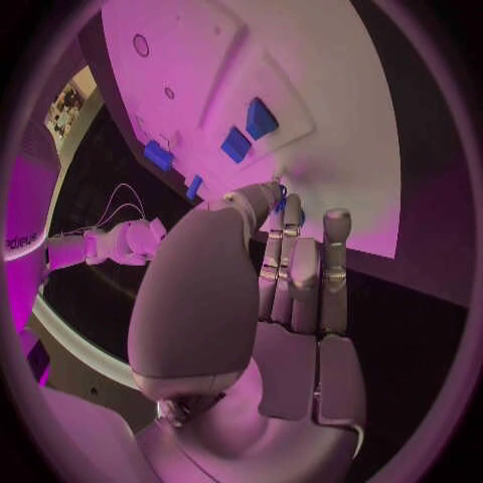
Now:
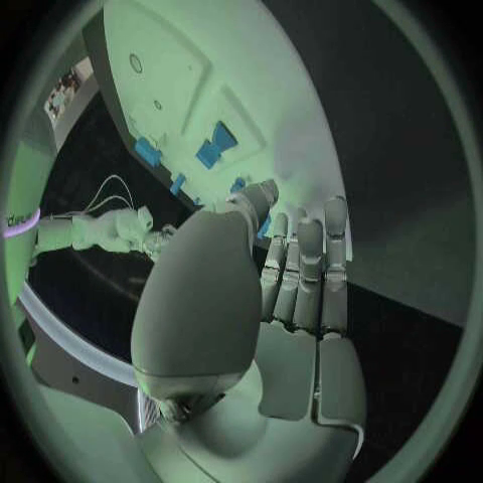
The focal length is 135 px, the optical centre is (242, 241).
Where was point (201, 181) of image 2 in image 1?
[222, 181]
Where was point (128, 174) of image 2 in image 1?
[138, 184]
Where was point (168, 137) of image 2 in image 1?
[182, 133]
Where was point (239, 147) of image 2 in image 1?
[279, 131]
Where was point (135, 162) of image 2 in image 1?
[145, 172]
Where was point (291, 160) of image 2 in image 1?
[344, 144]
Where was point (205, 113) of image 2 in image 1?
[234, 91]
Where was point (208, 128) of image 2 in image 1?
[238, 111]
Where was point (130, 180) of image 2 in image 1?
[142, 190]
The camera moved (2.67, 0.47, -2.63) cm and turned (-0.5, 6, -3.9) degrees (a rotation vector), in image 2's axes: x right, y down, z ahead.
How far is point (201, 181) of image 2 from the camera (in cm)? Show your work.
In image 1: (222, 181)
Lens distortion: too large to triangulate
Estimated depth: about 24.9 cm
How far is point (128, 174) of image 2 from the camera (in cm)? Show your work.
In image 1: (138, 184)
Lens distortion: too large to triangulate
Estimated depth: about 47.8 cm
